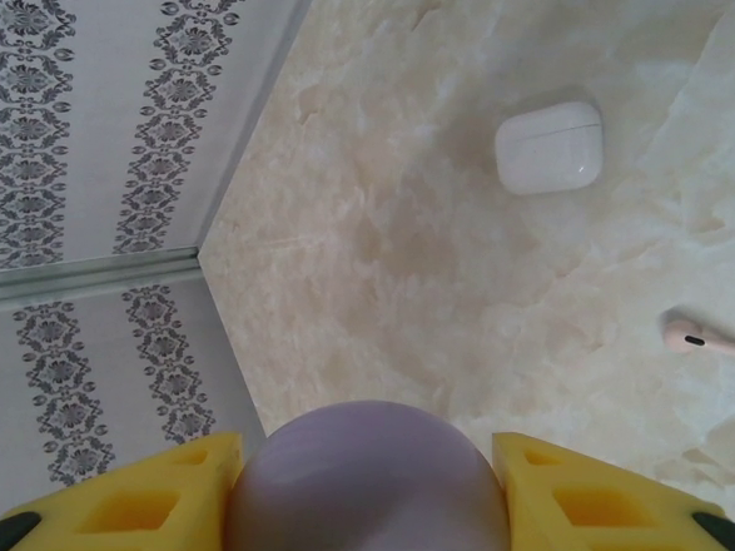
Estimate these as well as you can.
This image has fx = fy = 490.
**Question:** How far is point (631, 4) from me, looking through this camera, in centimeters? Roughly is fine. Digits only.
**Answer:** 23

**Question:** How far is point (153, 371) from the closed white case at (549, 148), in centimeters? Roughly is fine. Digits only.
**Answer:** 62

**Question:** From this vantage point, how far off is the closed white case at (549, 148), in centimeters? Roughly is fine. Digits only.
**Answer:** 26

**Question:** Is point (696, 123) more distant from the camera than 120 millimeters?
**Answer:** Yes

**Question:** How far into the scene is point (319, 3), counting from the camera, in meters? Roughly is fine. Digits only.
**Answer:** 0.41

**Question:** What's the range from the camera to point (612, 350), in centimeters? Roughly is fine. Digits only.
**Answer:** 27

